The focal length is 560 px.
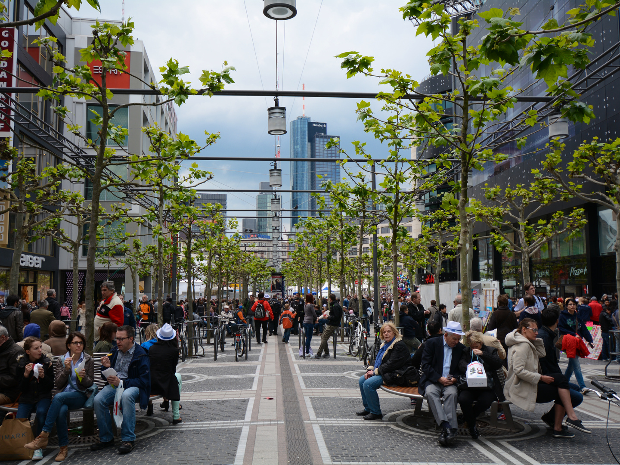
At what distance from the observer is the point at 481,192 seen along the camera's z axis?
40.4 metres

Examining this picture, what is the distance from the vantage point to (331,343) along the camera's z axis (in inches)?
867

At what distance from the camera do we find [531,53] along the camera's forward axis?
5.67 metres

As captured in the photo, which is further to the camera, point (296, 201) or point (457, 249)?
point (296, 201)

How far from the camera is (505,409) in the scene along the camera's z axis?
7.80 meters

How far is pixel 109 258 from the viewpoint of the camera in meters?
39.9

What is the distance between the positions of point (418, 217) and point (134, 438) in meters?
13.4

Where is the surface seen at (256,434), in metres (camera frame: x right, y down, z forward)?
(-0.71, 2.68, 7.42)

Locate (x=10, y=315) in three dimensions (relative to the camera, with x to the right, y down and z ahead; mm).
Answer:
(-6134, 1700, 11406)

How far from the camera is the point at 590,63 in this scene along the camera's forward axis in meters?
6.51

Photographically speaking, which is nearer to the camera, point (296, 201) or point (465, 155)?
point (465, 155)

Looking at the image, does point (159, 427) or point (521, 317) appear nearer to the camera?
point (159, 427)

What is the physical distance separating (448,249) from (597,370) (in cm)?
1986

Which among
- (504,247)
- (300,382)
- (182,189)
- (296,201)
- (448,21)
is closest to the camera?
(448,21)

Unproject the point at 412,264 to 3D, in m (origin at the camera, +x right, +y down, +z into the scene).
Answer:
(7.21, 2.22, 39.52)

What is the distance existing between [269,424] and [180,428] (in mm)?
1264

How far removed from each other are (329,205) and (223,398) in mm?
15378

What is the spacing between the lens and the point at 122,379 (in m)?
7.43

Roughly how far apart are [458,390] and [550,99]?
637 centimetres

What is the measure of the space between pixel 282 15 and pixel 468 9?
52.6 m

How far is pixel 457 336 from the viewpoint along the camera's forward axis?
24.8 ft

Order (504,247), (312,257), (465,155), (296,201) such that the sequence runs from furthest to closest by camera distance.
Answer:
(296,201) > (312,257) > (504,247) > (465,155)

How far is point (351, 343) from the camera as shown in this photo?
692 inches
